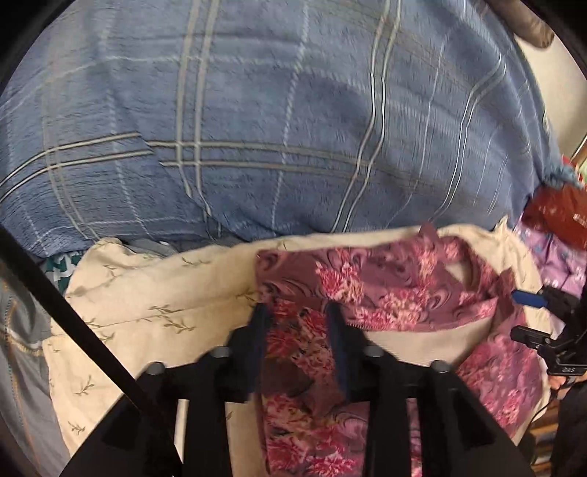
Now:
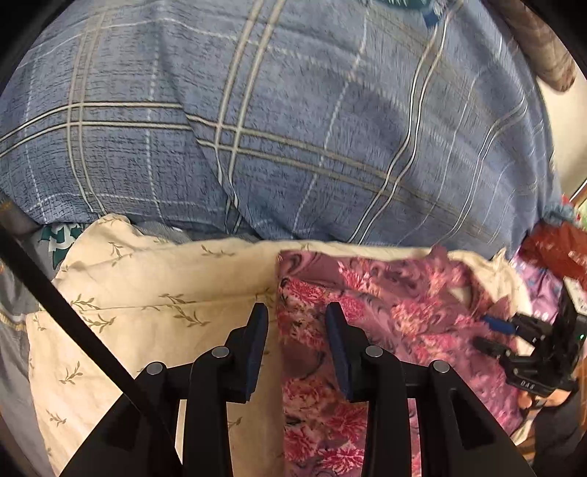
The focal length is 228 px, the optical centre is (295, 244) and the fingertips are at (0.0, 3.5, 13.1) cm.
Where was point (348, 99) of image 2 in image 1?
[300, 90]
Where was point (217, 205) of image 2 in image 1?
[194, 216]
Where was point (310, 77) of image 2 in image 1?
[257, 77]
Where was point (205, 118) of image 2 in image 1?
[163, 140]
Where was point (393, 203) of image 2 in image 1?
[371, 186]
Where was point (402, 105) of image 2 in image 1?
[361, 85]
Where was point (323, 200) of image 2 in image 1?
[295, 195]
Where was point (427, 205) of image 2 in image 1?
[410, 183]
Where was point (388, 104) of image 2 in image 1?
[343, 86]
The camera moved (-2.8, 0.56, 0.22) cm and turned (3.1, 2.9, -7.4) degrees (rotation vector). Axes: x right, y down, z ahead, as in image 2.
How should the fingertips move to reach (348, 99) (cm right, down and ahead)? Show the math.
In image 1: (300, 90)
Lens distortion: too large to triangulate
Depth by eye ~ 13.7 cm
Right of the camera ~ 3.8 cm
Down from the camera ~ -10.5 cm
Offset = (right, down, depth) - fingertips = (3.8, -10.5, 13.7) - (0.0, 3.5, 13.1) = (3.8, -14.0, 0.6) cm
If I closed now, would that point be between the fingertips? no
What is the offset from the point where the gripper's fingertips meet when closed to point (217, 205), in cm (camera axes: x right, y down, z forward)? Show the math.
In image 1: (194, 216)
Lens distortion: too large to triangulate
Depth by eye ~ 16.5 cm
Right of the camera ~ -6.0 cm
Down from the camera ~ -3.0 cm
Offset = (right, down, depth) - fingertips = (-6.0, -3.0, 16.5) - (0.0, 3.5, 13.1) = (-6.0, -6.5, 3.4) cm
If I closed now, would that point be between the fingertips? no
